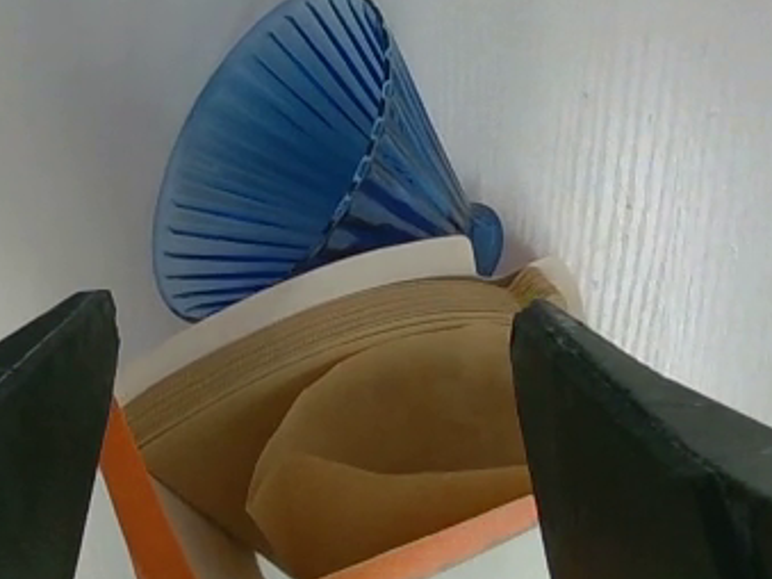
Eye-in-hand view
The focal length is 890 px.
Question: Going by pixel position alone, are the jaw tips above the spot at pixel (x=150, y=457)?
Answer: Yes.

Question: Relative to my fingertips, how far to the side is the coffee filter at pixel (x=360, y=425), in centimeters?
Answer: Estimate: 1.3 centimeters to the right.

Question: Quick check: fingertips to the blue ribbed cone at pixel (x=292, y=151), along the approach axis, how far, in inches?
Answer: 4.1 inches ahead.

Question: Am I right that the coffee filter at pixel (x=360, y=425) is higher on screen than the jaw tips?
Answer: No.

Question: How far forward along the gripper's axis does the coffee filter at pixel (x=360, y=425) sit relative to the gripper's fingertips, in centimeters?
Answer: Approx. 1.5 centimeters.

